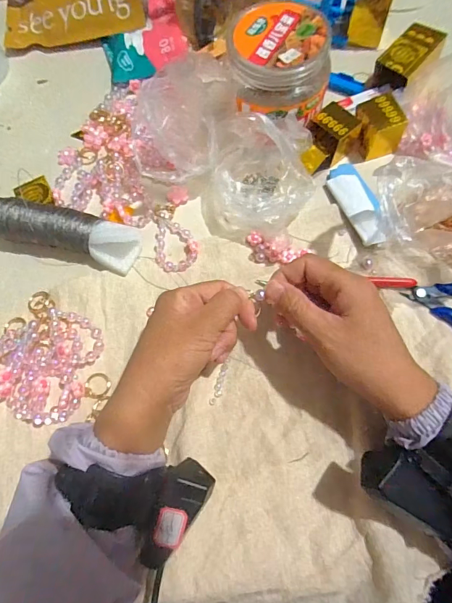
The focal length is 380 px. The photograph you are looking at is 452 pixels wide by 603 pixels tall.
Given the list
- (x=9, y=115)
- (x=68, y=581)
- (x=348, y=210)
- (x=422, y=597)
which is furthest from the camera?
(x=9, y=115)

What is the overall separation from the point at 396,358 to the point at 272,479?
14.4 centimetres

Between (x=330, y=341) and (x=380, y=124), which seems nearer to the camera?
(x=330, y=341)

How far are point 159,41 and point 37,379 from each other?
42.3 centimetres

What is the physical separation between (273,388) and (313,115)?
0.285 m

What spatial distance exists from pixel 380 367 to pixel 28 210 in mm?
349

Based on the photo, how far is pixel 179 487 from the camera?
0.271 metres

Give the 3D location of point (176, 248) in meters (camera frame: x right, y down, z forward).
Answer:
(-0.052, -0.056, 0.398)

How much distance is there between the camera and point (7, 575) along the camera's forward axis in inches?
9.29

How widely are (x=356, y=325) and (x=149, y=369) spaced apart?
0.488 ft

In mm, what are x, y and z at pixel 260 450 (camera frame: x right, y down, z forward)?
(29, 128, 324)

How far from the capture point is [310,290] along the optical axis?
0.310 meters

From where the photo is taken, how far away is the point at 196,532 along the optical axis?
30.5 cm

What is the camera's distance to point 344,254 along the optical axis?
0.384 metres

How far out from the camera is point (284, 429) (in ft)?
1.074

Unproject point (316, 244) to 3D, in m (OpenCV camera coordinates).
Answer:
(0.093, -0.058, 0.388)

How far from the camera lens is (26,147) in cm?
46.4

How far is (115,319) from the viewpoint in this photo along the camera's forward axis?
371mm

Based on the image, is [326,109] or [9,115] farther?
[9,115]

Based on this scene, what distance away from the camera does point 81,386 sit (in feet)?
1.125

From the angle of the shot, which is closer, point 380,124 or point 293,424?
point 293,424

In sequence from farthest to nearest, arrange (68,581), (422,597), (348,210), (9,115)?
(9,115) > (348,210) > (422,597) > (68,581)

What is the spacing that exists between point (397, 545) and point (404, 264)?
0.244 meters
